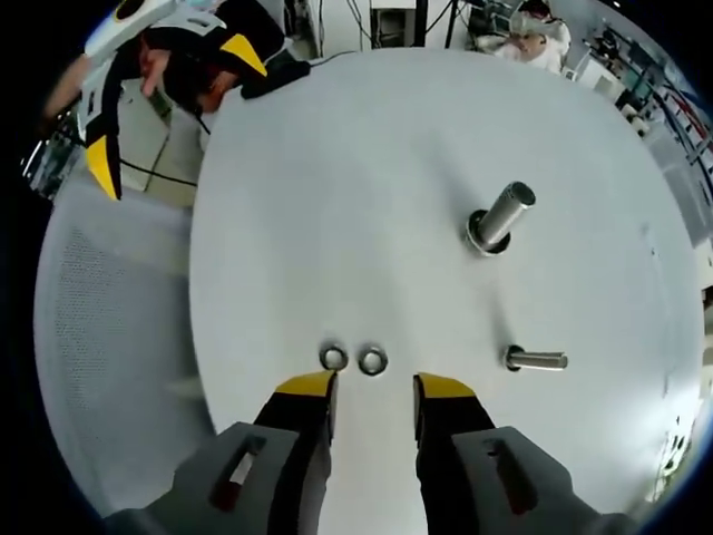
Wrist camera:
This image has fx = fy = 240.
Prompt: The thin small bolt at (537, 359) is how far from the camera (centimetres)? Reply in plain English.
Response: I'd say 10.1 cm.

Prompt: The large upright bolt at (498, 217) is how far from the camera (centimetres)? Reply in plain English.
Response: I'd say 12.0 cm.

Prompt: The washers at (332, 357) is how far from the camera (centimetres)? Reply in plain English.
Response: I'd say 14.7 cm.

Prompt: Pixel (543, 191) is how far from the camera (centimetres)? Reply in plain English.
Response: I'd say 17.4 cm.

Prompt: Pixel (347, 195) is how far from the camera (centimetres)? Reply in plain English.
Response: I'd say 18.1 cm.

